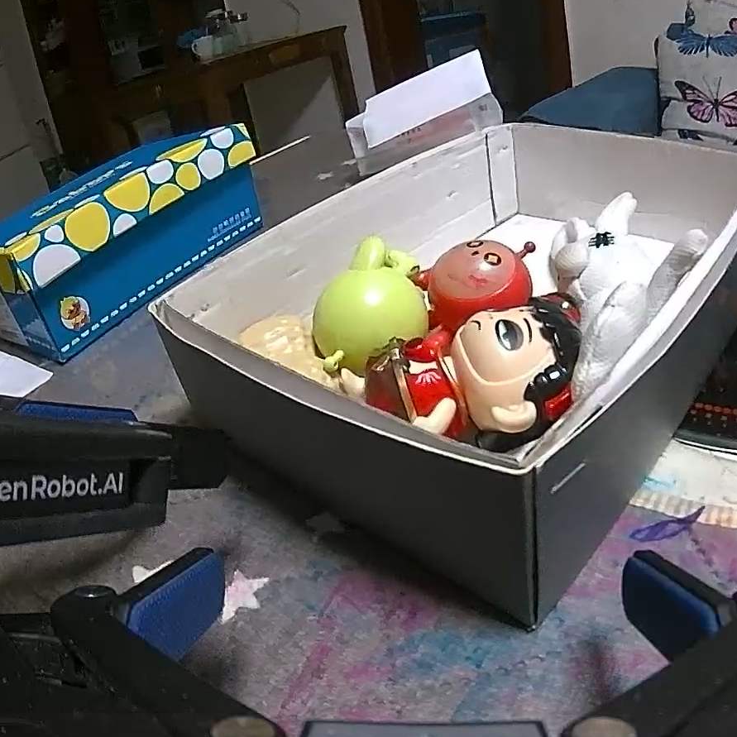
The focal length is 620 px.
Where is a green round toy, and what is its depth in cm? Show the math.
Pixel: (374, 305)
Edge pixels: (314, 339), (409, 276)
Size in the image = √((409 - 314)² + (339 - 276)²) = 114 px
True size ≈ 4.8 cm
Distance = focal length · true size / size in the image = 620 · 4.8 / 114 = 26.1 cm
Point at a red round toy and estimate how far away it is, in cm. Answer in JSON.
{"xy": [480, 275], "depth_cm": 27.0}
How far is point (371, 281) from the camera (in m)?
0.252
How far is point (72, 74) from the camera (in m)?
3.322
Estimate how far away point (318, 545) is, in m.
0.225
